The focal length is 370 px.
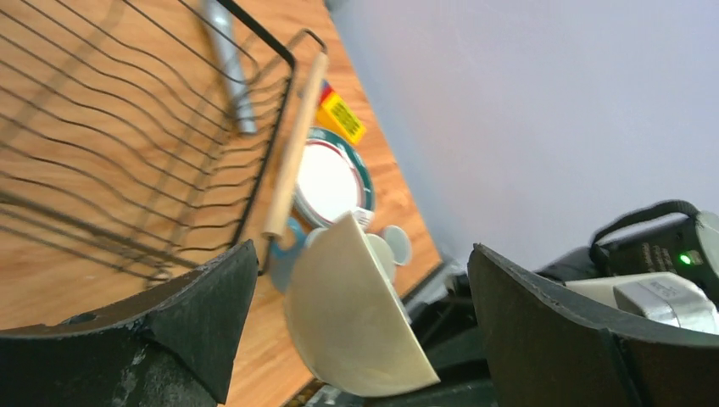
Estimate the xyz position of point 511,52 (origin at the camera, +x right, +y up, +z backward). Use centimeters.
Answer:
(30.0, 31.9, -75.0)

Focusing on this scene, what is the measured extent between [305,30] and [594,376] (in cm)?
82.7

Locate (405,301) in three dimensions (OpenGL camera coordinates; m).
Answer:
(0.079, -0.189, -0.732)

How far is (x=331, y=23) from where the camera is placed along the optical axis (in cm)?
88.0

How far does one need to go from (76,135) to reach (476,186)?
74.2 cm

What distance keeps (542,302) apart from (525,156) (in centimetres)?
77.0

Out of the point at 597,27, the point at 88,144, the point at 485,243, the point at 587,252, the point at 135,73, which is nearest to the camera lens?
the point at 587,252

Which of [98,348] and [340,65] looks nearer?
[98,348]

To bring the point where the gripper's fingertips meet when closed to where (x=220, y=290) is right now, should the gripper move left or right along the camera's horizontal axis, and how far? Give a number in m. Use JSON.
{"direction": "left", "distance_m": 0.042}

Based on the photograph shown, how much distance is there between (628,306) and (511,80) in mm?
700

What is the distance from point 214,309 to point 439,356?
5.78 inches

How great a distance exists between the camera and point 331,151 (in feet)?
2.236

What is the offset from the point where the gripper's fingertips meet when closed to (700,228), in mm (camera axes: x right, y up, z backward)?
(188, 5, -53)

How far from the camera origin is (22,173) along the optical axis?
35.2 cm

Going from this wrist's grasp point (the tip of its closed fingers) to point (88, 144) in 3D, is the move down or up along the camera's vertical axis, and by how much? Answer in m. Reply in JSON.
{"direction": "up", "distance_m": 0.087}

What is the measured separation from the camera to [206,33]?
582 millimetres

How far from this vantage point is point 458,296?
257 millimetres

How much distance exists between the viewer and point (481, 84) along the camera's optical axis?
0.798m

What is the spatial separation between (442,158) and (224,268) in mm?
822

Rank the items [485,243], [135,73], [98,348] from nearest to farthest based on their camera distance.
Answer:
1. [98,348]
2. [135,73]
3. [485,243]

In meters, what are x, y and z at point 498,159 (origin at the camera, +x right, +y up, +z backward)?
(0.297, 0.106, -0.818)

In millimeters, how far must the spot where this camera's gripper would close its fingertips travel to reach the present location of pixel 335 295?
40

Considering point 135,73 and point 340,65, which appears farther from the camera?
point 340,65

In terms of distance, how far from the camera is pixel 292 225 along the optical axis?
0.574 metres

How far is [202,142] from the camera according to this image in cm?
51.0

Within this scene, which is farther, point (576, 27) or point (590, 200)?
point (590, 200)

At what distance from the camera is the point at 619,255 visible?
0.236 m
